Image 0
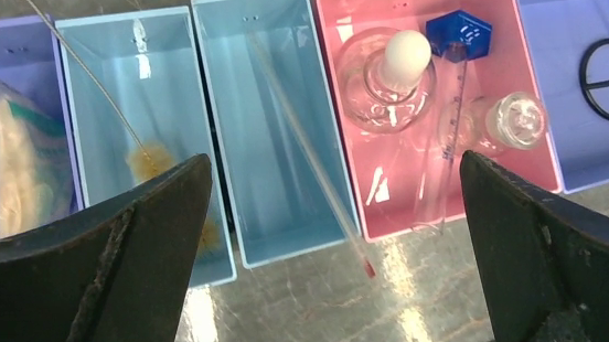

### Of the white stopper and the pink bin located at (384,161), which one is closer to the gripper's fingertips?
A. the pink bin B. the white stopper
B. the white stopper

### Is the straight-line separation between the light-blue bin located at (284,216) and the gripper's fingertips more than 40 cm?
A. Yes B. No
B. No

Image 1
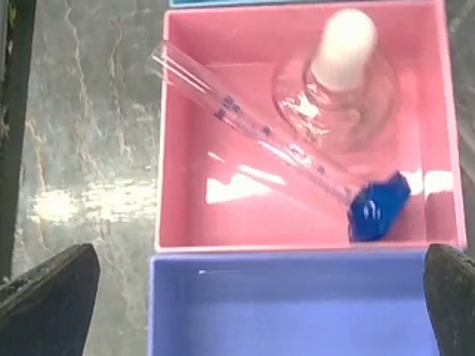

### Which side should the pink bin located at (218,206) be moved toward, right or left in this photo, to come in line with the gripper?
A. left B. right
B. right

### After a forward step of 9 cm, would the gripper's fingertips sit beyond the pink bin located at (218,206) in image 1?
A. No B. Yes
A. No

